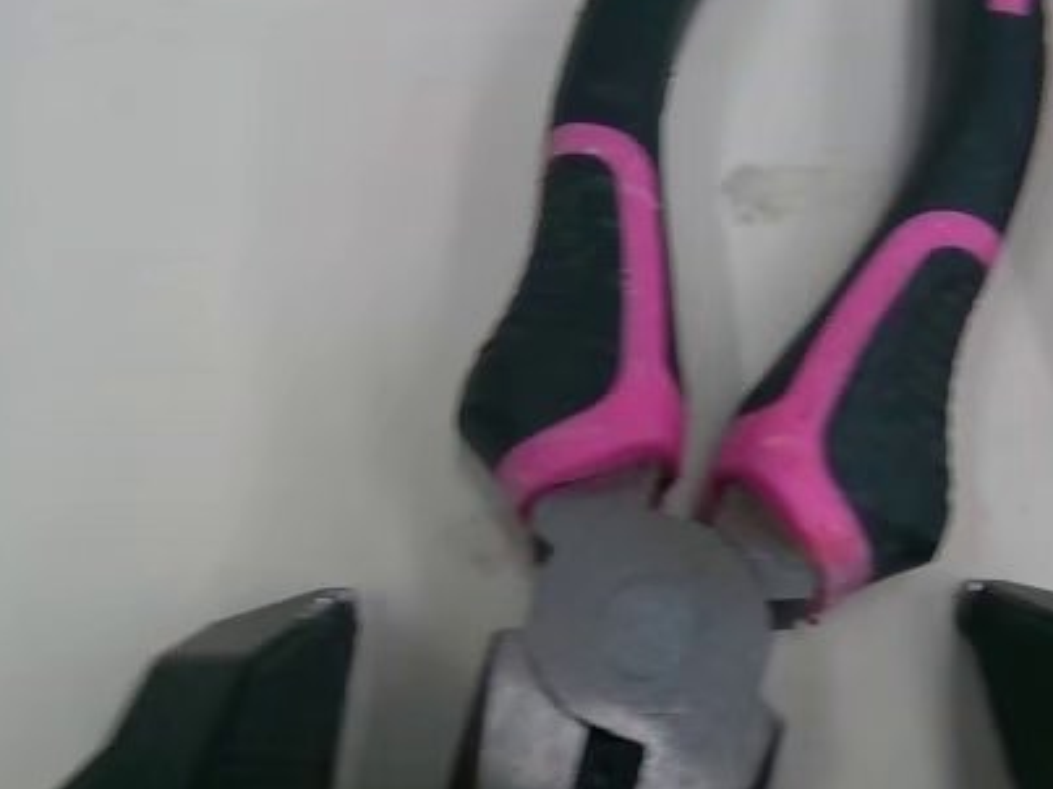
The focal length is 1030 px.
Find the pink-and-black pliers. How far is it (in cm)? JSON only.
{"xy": [625, 730], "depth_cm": 7.8}
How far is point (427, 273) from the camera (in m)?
0.111
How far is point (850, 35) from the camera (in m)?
0.120
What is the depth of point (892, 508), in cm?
8.8
